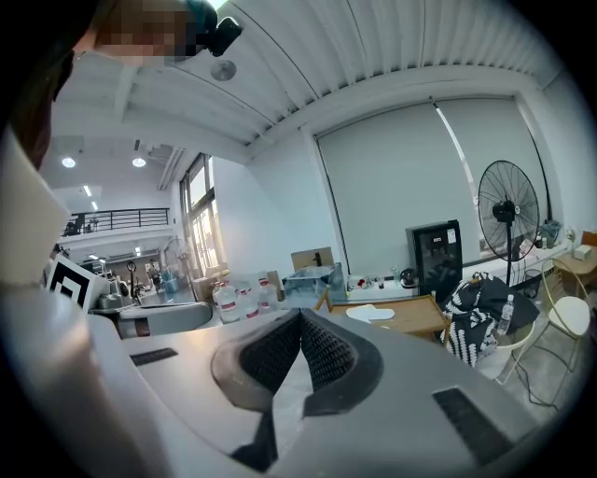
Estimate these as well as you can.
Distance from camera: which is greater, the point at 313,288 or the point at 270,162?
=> the point at 270,162
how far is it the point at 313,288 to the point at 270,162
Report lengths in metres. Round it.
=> roughly 2.0 meters
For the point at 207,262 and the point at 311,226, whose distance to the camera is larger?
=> the point at 207,262
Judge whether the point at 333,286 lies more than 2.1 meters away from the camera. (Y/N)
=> N
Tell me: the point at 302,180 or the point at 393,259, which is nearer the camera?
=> the point at 393,259
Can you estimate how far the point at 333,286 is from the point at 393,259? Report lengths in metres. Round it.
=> roughly 0.9 meters
